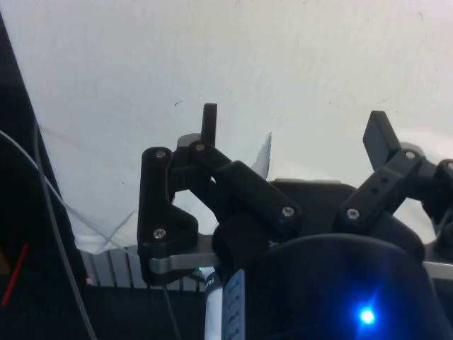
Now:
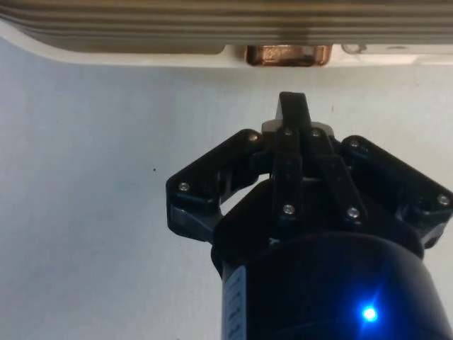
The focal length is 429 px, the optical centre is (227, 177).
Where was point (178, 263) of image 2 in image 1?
[168, 35]
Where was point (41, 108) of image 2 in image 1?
out of view
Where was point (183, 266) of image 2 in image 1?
[172, 37]
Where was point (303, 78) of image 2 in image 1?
out of view
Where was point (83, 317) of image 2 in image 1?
[107, 88]
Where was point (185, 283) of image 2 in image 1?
[176, 52]
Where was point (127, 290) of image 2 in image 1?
[133, 62]
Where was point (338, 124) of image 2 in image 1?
out of view
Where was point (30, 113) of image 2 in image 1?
out of view
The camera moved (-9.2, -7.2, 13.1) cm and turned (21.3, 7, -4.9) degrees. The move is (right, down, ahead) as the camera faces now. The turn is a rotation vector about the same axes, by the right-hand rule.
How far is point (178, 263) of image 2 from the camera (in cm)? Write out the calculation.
Match in image 1: (168, 35)
Lens distortion: small
Without the rotation = (168, 35) rotated by (-21.3, -7, 4.9) degrees = (123, 192)
Parallax in y = 192 − 263 = -71 px
Pixels from centre = 192 − 177 = 15 px
Depth = (focal length × move down − pixels from centre × move ahead) ÷ parallax = (429 × (-7.2) − 15 × 13.1) ÷ (-71) = (-3088.8 − 196.5) ÷ (-71) = -3285.3 ÷ (-71) = 46.3 cm
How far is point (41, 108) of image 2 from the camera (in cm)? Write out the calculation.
Match in image 1: out of view, so can't triangulate
Depth ≈ 40.1 cm
